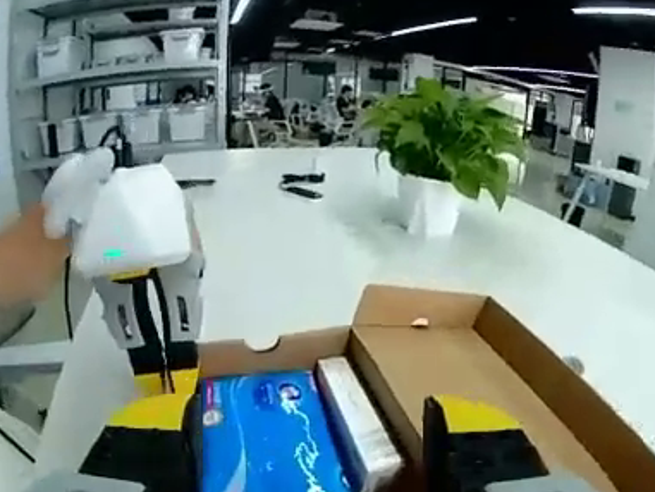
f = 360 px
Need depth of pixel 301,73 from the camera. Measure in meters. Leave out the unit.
4.97

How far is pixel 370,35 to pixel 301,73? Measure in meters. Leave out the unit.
1.20

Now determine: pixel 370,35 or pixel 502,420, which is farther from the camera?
pixel 370,35

